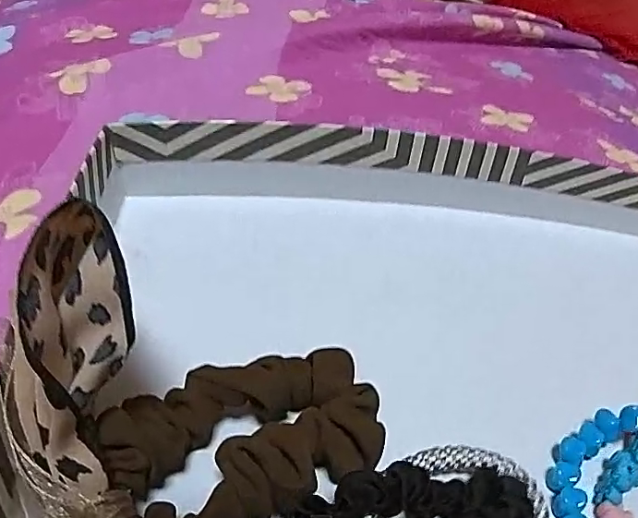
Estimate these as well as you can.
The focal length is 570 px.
Need depth of the black scrunchie at pixel (443, 508) from the camera.
Approx. 13.8 cm
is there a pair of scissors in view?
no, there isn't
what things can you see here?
there's a white box with a striped rim holding a brown scrunchie, a leopard-print fabric piece, a black scrunchie, a silvery ring-shaped item and some blue beads, all on a pink flowery cloth with something red behind.
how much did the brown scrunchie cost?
i can't tell its price from a photo.
